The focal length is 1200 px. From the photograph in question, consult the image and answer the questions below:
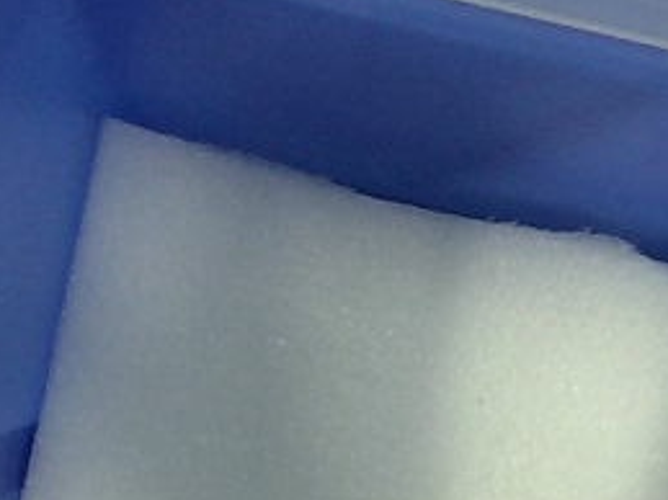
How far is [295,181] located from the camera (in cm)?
20.2

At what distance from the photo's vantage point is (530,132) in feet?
0.588

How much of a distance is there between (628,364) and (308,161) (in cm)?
6.3

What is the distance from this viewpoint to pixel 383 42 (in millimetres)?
170

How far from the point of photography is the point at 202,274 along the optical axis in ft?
0.664

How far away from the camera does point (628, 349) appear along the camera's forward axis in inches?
7.76

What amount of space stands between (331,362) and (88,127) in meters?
0.054

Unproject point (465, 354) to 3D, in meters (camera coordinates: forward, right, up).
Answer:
(0.199, 0.022, -0.017)

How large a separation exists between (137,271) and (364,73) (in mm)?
54

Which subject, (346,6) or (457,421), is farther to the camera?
(457,421)

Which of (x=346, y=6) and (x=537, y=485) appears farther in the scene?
(x=537, y=485)

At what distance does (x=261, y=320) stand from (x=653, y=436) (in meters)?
0.069

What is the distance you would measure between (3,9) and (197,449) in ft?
0.263

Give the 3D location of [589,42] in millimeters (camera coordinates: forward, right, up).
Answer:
(161, 34, 27)

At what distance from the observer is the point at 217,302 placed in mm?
202

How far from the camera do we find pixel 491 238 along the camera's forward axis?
199mm

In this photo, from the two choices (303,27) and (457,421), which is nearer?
(303,27)

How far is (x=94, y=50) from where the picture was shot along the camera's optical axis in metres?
0.186

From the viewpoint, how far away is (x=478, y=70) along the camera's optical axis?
0.169 m

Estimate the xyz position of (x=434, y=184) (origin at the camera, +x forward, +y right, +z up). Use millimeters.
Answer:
(199, 17, 11)
